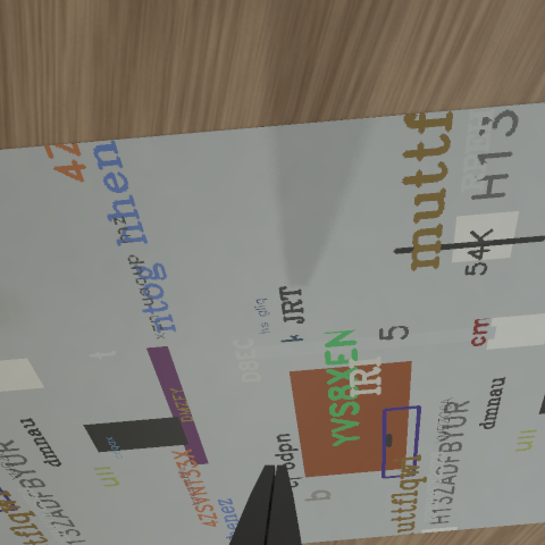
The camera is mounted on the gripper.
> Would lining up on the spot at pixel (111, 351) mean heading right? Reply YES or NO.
NO
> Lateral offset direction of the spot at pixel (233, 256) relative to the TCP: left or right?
left
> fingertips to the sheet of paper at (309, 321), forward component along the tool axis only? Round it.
0.04 metres
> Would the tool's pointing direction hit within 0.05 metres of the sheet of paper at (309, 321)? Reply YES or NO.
YES
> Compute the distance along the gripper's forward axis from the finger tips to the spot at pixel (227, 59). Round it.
0.02 metres
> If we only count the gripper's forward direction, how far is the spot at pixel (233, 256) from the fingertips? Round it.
0.03 metres
